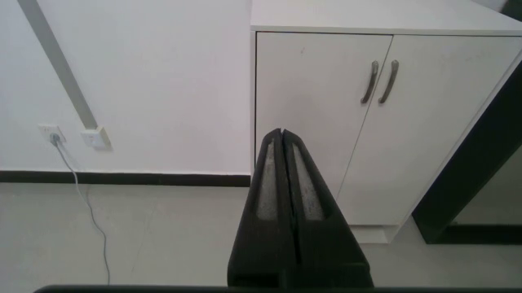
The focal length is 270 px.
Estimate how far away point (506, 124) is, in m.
0.713
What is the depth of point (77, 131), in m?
1.028
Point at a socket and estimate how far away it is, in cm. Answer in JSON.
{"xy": [51, 134], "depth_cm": 103.5}
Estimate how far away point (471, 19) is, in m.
0.536
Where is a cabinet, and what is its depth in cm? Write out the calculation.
Location: (326, 106)
Edge pixels: (253, 121), (475, 121)
Span in pixels = 475 - 253 = 222 px
Real span ≈ 53.0 cm
Distance from the camera = focal length · real span / span in pixels = 270 · 53.0 / 222 = 64.5 cm
